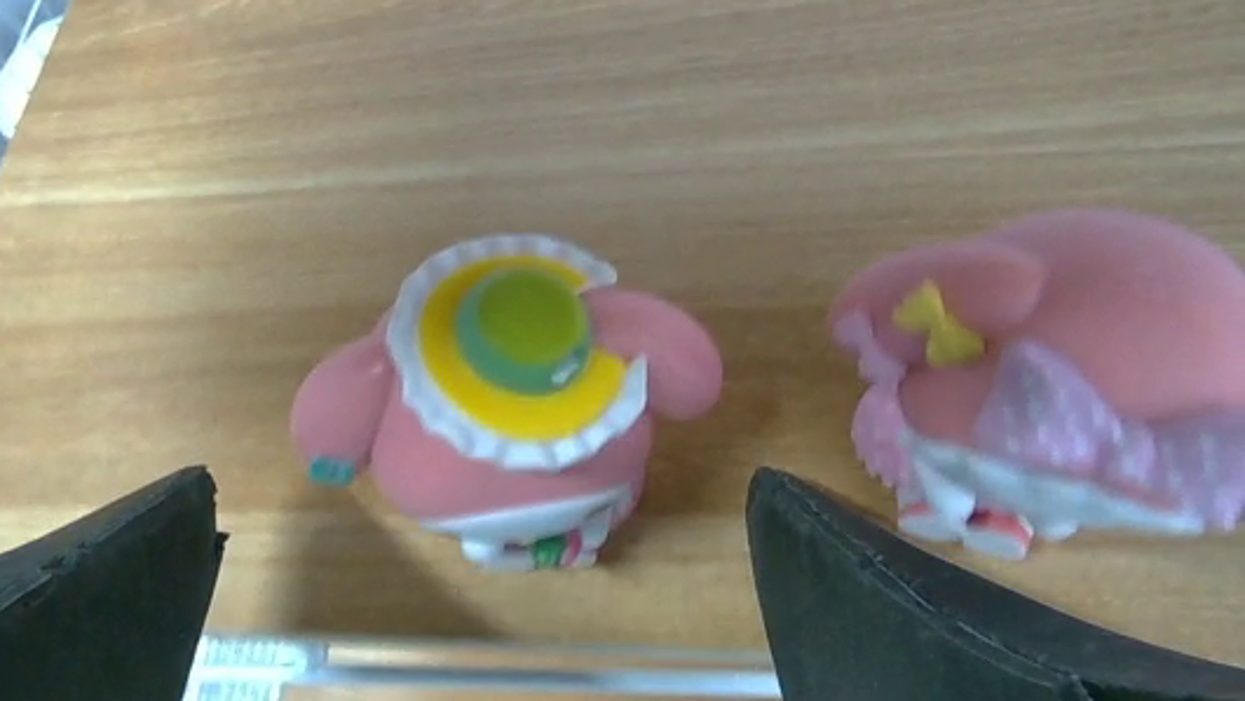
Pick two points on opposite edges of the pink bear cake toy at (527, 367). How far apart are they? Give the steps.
True size ~ 4.2 cm
Opposite edges: (414, 516), (606, 265)
Size in pixels = sqrt((606 - 414)**2 + (516 - 265)**2) = 316 px
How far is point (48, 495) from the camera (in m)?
0.179
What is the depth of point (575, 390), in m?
0.113
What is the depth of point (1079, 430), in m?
0.099
